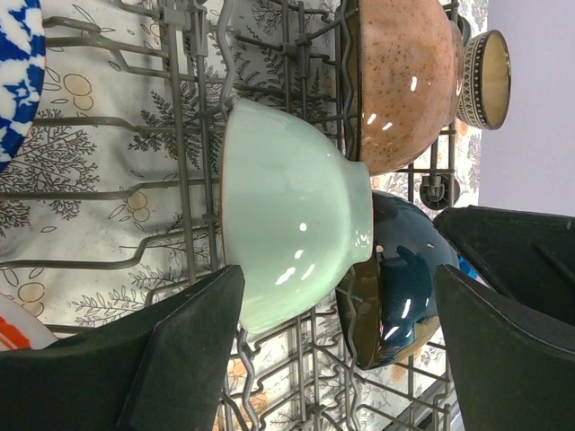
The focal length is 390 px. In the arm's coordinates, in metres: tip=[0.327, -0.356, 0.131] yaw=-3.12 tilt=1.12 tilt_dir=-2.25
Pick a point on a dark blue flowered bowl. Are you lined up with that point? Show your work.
Dark blue flowered bowl: at (3, 31)
Spot straight below the gripper: (296, 260)
Error right in the image ≈ -0.089 m
Error up in the image ≈ 0.070 m
Image right, in the arm's axes = (cos(yaw), sin(yaw)) = (cos(-3.12), sin(-3.12)) = (-1.000, -0.022)
Image up, in the arm's axes = (-sin(yaw), cos(yaw)) = (0.022, -1.000)
Move = error right * image right + error up * image up = -0.089 * (-1.000, -0.022) + 0.070 * (0.022, -1.000) = (0.091, -0.068) m
New position = tip + move = (0.327, -0.356) + (0.091, -0.068) = (0.418, -0.424) m
Distance to move = sqrt(0.091^2 + (-0.068)^2) = 0.114 m
Lined up (within 0.02 m)? 0.114 >= 0.02, so no
